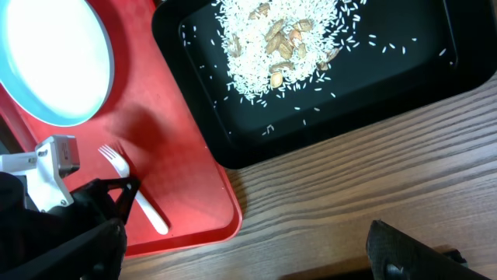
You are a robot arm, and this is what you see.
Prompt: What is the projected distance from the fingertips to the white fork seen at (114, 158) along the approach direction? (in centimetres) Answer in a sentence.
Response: The white fork seen at (114, 158) is 24.0 cm ahead.

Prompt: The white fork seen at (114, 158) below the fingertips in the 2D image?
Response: No.

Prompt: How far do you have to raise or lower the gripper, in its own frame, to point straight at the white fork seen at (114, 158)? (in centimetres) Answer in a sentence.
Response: The up/down move of the end effector in its own frame that lines it up with the white fork seen at (114, 158) is 10.1 cm down.

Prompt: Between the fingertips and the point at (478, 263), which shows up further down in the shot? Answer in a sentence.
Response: The point at (478, 263) is further down in the shot.

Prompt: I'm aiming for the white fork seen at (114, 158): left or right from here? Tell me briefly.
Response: The white fork seen at (114, 158)? left.

